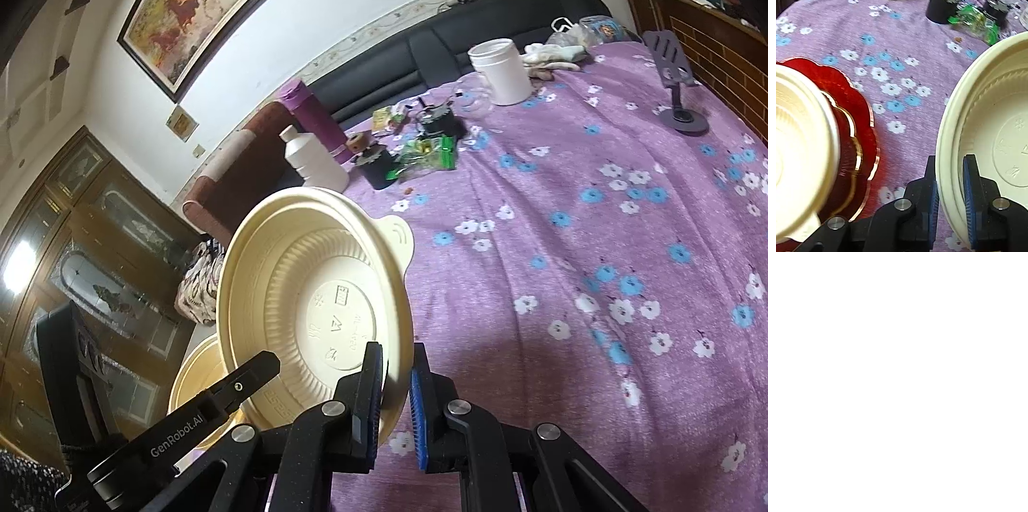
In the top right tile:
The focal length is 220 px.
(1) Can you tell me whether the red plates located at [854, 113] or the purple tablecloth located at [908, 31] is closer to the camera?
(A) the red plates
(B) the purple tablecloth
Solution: (A)
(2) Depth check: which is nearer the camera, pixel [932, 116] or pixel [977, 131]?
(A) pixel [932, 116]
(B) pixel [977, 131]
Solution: (B)
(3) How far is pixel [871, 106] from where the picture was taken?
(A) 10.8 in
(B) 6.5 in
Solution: (A)
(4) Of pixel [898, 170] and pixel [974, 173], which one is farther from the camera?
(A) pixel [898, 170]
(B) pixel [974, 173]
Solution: (A)
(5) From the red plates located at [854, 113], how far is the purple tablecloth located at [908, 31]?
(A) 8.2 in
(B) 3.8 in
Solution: (A)
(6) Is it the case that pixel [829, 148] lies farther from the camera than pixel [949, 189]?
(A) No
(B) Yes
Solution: (B)
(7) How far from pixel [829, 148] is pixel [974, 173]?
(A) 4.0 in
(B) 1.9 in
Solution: (A)
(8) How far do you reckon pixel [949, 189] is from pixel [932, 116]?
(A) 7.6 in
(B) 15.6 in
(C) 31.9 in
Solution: (A)
